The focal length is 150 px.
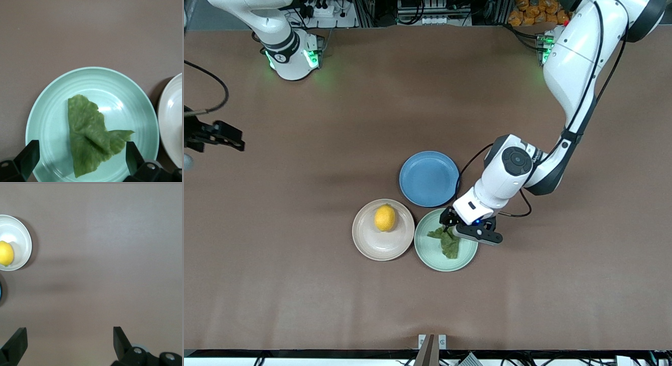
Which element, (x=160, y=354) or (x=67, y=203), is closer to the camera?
(x=160, y=354)

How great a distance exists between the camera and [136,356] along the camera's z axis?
100 millimetres

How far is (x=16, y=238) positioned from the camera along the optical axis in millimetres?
513

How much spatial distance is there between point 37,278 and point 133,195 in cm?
43.8

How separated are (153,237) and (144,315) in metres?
0.28

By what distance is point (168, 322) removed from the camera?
0.57m

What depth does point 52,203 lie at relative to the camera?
1.613 feet

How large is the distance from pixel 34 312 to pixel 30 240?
10.93 inches

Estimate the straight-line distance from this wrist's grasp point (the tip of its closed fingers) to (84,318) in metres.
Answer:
0.42

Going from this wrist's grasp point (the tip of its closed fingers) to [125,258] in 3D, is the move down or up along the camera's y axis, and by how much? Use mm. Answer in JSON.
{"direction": "up", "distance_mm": 118}

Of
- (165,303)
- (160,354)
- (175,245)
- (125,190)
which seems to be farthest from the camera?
(165,303)

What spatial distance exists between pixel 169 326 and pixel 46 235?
22.21 inches

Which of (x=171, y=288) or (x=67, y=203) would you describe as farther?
(x=171, y=288)

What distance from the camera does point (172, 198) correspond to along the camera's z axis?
19.21 inches

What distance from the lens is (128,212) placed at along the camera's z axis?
0.50 metres

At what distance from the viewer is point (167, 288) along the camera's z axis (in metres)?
0.54

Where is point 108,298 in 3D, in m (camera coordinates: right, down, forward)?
(0.063, 0.085, 0.551)

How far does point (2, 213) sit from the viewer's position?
1.634ft

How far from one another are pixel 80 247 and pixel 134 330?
1.237ft

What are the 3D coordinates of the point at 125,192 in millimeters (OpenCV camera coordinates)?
(112, -270, 484)

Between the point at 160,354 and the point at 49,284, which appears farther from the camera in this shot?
the point at 49,284

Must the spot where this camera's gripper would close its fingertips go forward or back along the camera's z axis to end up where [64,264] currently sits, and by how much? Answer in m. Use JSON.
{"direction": "forward", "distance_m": 0.369}

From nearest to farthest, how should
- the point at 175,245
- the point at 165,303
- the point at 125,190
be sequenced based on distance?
the point at 125,190 < the point at 175,245 < the point at 165,303

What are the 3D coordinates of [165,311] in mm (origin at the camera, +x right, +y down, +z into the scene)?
(273, 135, 559)

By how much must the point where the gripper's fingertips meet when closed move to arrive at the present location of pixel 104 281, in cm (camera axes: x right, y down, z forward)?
(7.2, -3.8, 37.8)

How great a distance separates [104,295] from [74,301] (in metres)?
0.12

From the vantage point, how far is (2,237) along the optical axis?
0.51 meters
